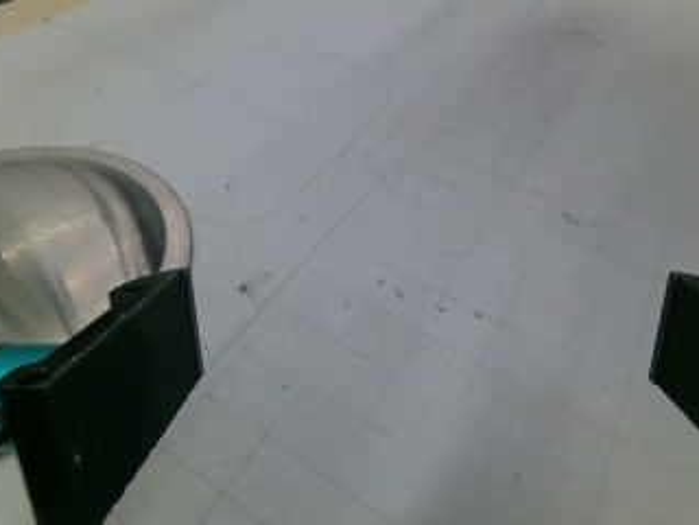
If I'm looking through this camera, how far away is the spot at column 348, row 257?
0.196 m

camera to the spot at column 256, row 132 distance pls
0.248 m

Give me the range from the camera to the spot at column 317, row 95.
0.273 m

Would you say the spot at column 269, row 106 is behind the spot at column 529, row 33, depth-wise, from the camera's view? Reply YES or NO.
NO

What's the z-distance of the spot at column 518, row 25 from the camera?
0.353 m

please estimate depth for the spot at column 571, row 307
0.182 m

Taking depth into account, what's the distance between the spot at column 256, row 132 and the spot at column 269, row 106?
0.025 m

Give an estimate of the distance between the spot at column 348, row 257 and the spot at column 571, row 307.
0.091 m

